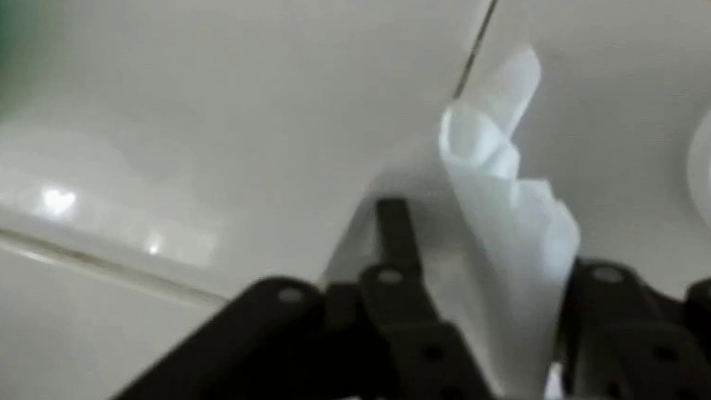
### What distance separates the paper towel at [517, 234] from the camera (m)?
0.140 m

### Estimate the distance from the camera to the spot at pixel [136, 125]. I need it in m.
0.169 m

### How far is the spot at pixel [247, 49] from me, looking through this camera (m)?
0.161 m

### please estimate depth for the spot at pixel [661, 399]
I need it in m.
0.091 m

